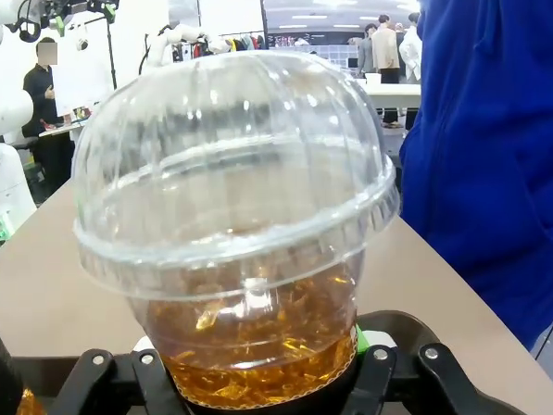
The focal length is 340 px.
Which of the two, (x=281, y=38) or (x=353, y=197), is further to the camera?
(x=281, y=38)

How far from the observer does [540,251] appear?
29.1cm

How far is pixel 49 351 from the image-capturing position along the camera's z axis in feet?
0.73

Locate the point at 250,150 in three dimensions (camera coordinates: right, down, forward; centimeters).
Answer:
(-0.6, -1.3, 7.8)

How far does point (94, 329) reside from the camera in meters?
0.25

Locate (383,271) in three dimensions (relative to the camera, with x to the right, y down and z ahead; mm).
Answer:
(102, 61, 308)

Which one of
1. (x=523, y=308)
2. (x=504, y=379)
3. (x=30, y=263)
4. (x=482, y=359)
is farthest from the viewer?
(x=30, y=263)

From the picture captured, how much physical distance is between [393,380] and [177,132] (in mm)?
91

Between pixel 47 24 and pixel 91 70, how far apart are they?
85.26 inches

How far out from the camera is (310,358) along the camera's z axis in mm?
89

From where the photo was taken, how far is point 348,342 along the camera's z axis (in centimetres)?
9.5

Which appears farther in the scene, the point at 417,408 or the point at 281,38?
the point at 281,38

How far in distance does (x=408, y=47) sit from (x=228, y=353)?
4.33 m

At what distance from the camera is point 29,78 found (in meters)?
2.25

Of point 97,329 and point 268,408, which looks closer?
point 268,408

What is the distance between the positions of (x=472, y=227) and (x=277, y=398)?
347 mm

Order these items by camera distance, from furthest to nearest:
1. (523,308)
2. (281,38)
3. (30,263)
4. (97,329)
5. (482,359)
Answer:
(281,38)
(30,263)
(523,308)
(97,329)
(482,359)

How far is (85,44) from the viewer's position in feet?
7.11

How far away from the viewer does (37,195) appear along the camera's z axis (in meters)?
3.08

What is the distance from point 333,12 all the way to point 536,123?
5.40 m

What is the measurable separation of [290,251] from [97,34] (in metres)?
2.89

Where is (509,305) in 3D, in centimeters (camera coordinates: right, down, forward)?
(29.1, 12.0, 33.5)

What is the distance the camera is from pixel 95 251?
0.251 ft
